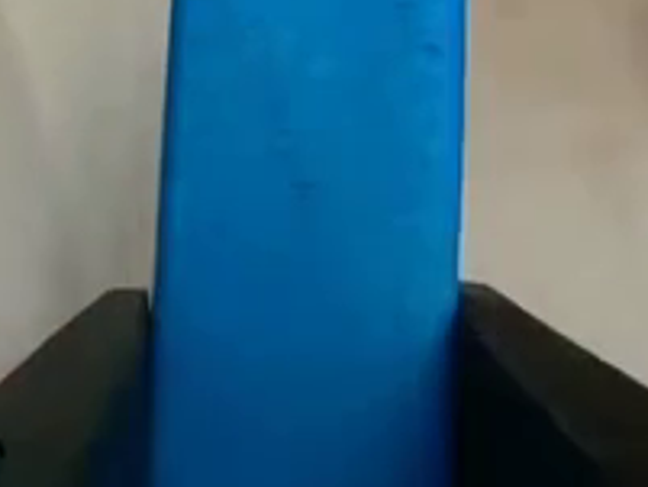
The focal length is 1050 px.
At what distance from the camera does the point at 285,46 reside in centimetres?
10.0

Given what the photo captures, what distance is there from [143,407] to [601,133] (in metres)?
0.124

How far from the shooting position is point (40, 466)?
6.7 cm

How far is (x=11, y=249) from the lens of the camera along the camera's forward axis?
15.2 cm

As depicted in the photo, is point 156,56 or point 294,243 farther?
point 156,56

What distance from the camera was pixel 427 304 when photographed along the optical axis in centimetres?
10.0

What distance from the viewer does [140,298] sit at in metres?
0.101

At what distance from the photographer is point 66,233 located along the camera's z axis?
0.510 feet

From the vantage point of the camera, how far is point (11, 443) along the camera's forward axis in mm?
70

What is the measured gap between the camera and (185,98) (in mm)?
99

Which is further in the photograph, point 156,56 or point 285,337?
point 156,56

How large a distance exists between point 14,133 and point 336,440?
0.273ft

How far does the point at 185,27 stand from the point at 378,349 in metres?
0.036

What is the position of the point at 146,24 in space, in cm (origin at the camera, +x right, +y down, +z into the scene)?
(-2.9, -3.6, 16.7)

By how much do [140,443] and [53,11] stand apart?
94 mm

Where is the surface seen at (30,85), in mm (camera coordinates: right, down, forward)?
(-46, -25, 158)

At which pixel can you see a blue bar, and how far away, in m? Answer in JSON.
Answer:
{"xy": [311, 211], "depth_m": 0.099}

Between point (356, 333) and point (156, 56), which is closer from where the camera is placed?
point (356, 333)
